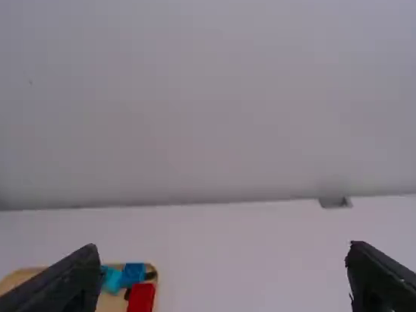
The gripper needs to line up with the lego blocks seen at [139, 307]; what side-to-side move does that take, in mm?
124 millimeters left
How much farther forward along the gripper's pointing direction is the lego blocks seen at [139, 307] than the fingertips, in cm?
21.9 centimeters
